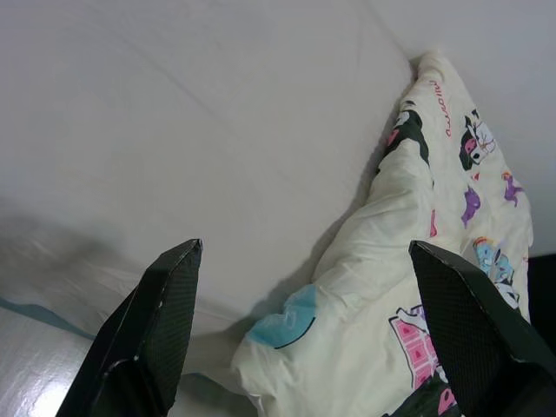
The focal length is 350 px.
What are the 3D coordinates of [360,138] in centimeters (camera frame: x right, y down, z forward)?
(12.7, -9.9, 54.5)

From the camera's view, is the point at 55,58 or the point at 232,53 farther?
the point at 232,53

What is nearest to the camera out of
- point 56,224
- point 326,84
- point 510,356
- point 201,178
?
point 510,356

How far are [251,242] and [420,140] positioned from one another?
15.27 inches

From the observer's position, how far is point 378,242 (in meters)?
0.400

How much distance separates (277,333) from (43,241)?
0.213 metres

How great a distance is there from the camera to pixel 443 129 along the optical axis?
72.4 cm

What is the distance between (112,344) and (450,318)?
0.080 m

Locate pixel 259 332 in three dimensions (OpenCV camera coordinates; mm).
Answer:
(-21, 122, 307)

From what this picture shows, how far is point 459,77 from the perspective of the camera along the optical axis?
84.8 cm

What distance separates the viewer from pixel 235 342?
35.2cm

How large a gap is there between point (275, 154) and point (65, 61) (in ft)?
0.756

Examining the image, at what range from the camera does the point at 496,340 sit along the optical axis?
67mm

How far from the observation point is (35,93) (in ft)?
0.881

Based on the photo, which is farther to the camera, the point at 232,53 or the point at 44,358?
the point at 44,358

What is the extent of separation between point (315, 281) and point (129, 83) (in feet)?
0.901

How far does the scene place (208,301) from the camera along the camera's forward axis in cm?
32.5

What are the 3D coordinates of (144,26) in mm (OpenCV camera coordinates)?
(-146, -184, 354)

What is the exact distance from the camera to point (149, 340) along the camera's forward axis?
2.69 inches

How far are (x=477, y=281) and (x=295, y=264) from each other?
307 millimetres

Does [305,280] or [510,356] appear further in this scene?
[305,280]

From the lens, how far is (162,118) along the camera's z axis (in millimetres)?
332

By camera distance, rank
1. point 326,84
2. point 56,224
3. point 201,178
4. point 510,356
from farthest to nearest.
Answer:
point 326,84
point 201,178
point 56,224
point 510,356
